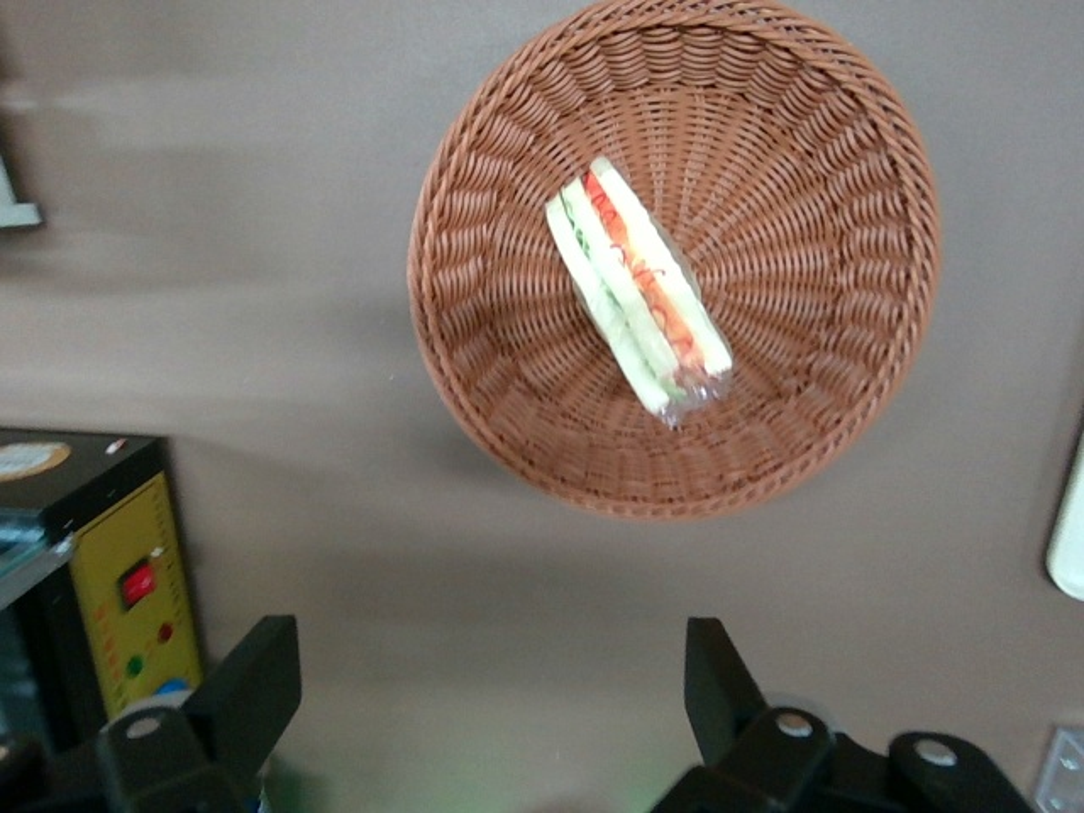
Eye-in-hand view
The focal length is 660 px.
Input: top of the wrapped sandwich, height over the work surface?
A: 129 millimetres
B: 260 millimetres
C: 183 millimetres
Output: A
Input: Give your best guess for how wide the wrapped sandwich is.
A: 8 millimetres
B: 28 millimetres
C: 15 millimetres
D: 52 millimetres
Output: D
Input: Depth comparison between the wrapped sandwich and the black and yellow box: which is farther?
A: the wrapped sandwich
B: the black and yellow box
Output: B
